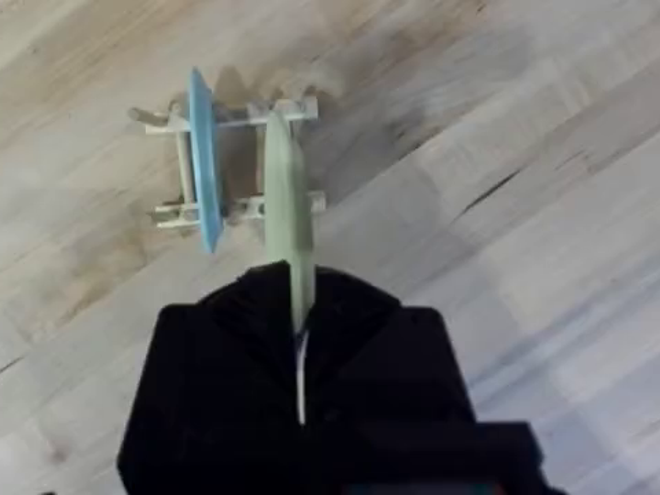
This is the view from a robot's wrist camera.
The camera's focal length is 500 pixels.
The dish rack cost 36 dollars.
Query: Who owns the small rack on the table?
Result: I can't tell from the photo who owns the rack.
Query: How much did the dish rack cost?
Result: The dish rack cost 36 dollars.
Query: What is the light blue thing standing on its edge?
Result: It looks like a plate seen edge-on.
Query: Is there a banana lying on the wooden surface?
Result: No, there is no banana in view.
Query: The rack seen at [168, 211] and the pale blue-grey plate seen at [202, 158]: which of them is farther from the lens?
Result: rack
